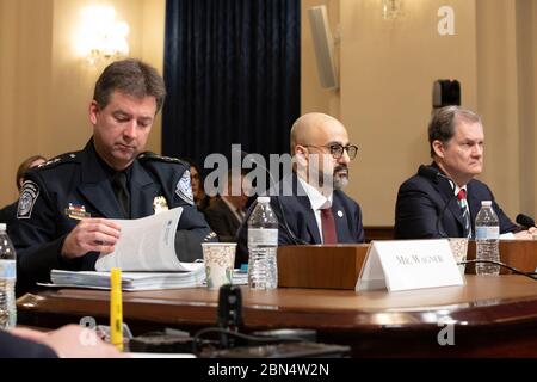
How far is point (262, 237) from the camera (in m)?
2.064
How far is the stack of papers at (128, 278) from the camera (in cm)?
204.1
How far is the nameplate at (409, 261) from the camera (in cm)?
189.9
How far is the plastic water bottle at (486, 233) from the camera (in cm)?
282.8
